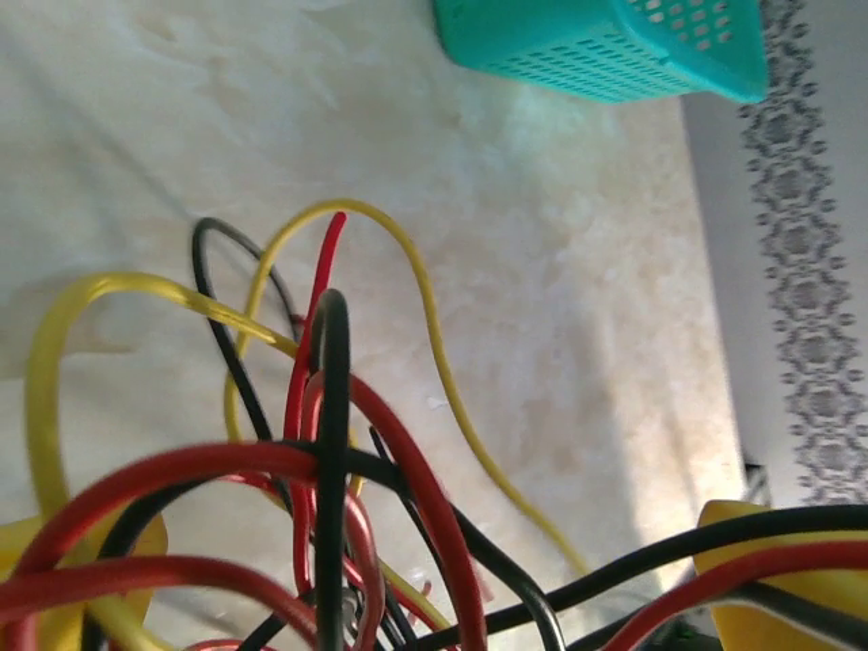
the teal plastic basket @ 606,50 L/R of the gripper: right
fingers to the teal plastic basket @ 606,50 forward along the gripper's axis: 21.5 cm
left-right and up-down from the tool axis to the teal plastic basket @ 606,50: 8.4 cm right, 8.1 cm up
